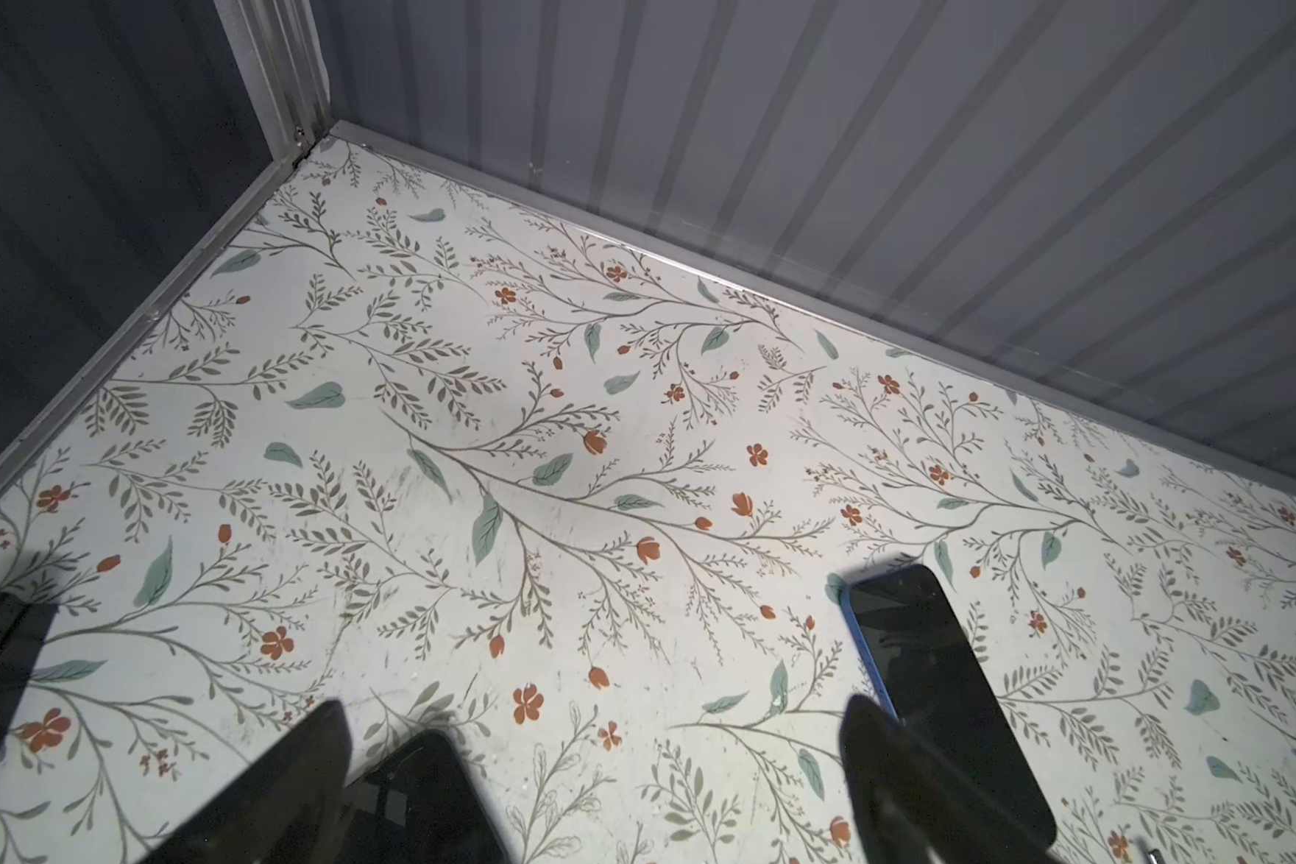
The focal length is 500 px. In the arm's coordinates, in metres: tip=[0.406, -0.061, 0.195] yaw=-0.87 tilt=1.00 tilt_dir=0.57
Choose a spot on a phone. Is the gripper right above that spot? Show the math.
Phone: at (923, 667)
Where the gripper would land: (518, 736)
Gap right in the picture ≈ 0.235 m
Gap up in the picture ≈ 0.033 m
Picture right, in the arm's axes = (cos(yaw), sin(yaw)) = (cos(-0.87), sin(-0.87)) = (0.645, -0.764)
Picture up, in the arm's axes = (-sin(yaw), cos(yaw)) = (0.764, 0.645)
Move = gap right × picture right + gap up × picture up = 0.235 × (0.645, -0.764) + 0.033 × (0.764, 0.645) = (0.177, -0.158) m
Goal = tip + move = (0.406, -0.061) + (0.177, -0.158) = (0.583, -0.219) m
Distance to move = √(0.177² + (-0.158)²) = 0.237 m
Lined up (within 0.02 m)? 0.237 ≥ 0.02, so no
